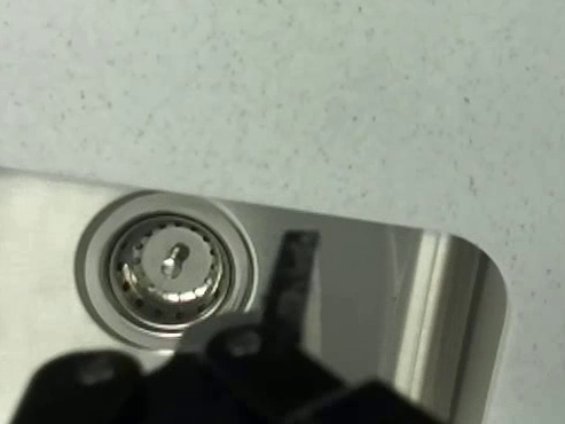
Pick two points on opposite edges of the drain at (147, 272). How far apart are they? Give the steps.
Real size: about 11.9 cm
Edge pixels: (86, 304), (238, 226)
Apparent size = sqrt((238 - 86)^2 + (304 - 226)^2) = 171 px
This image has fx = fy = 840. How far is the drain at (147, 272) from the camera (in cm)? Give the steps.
Distance from the camera = focal length * real size / apparent size = 840 * 11.9 / 171 = 58.5 cm
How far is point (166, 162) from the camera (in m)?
0.398
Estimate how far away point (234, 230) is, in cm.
58.1
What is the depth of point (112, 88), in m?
0.389
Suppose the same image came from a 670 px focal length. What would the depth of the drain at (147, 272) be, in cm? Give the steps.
Distance from the camera = focal length * real size / apparent size = 670 * 11.9 / 171 = 46.6 cm
